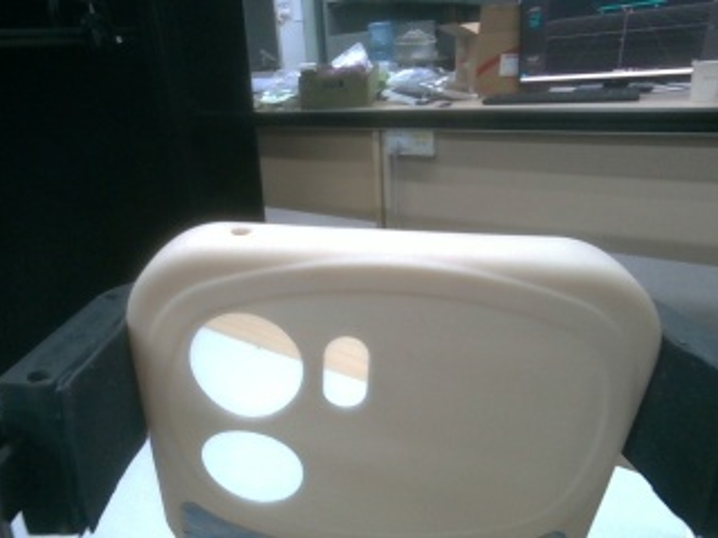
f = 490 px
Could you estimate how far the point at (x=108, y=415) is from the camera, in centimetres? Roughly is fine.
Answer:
7 cm
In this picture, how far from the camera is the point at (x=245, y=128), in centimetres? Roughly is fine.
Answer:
138 cm
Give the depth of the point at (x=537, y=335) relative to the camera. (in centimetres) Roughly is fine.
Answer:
7 cm
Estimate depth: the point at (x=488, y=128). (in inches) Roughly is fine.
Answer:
57 in
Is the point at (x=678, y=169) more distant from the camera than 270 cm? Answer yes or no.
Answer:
no
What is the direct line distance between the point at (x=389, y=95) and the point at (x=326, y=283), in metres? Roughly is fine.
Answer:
1.83 m
